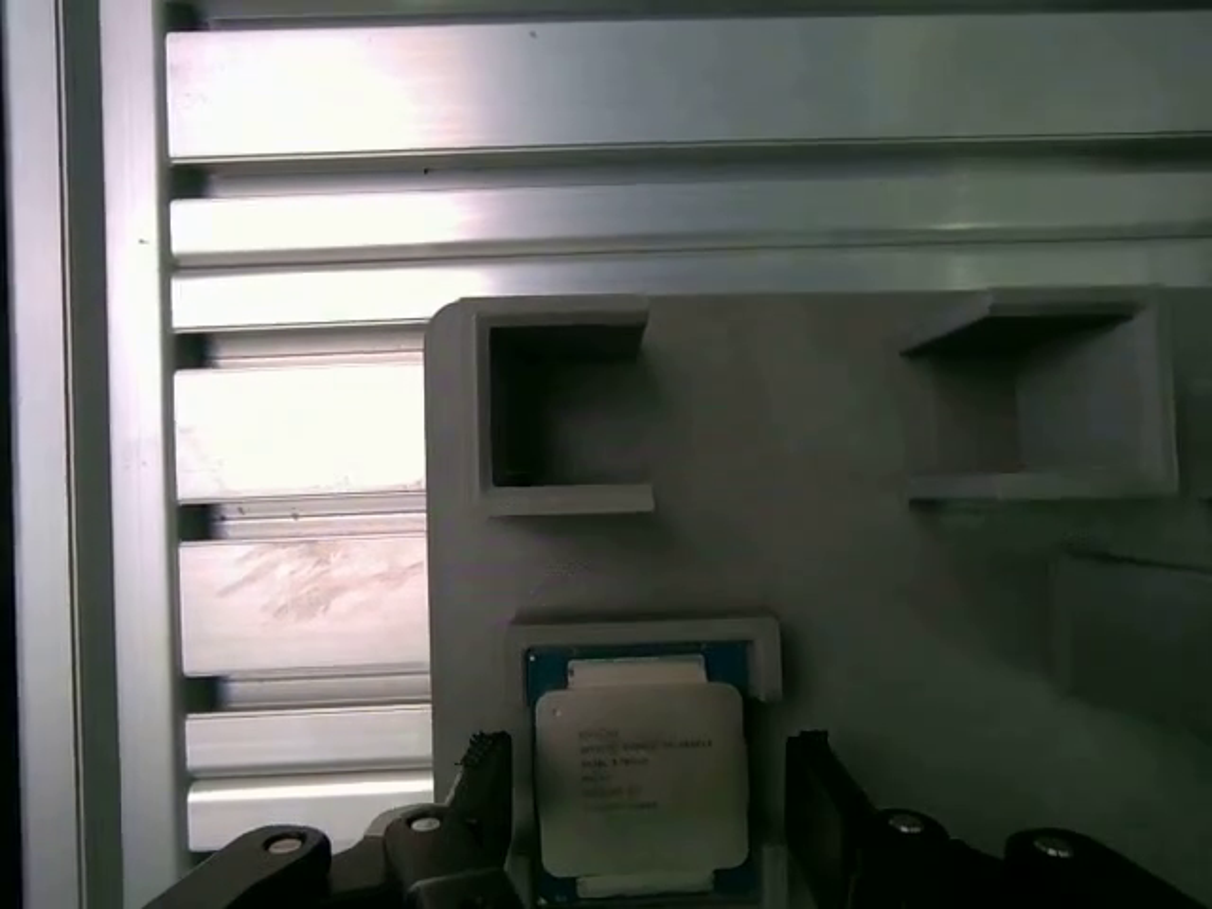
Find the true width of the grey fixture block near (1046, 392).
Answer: 49 millimetres
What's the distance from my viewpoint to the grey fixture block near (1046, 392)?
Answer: 160 millimetres
